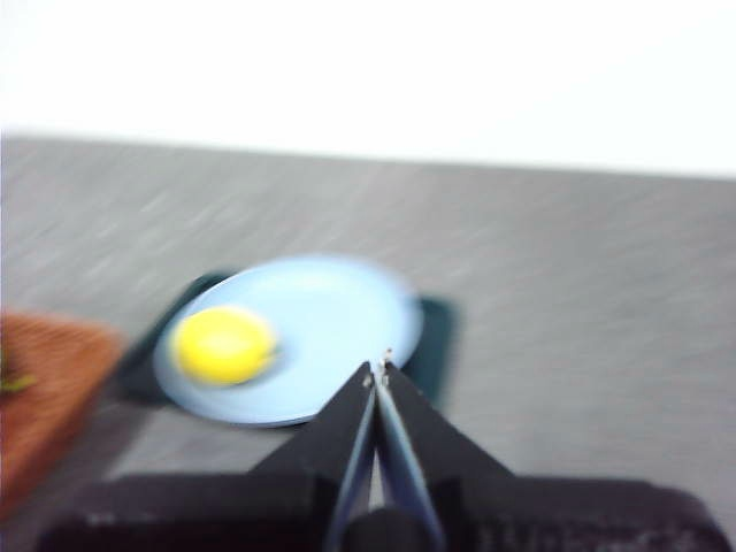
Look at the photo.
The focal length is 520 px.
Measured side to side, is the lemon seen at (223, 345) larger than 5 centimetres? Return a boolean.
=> true
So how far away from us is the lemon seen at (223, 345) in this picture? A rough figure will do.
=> The camera is 37 centimetres from the lemon seen at (223, 345).
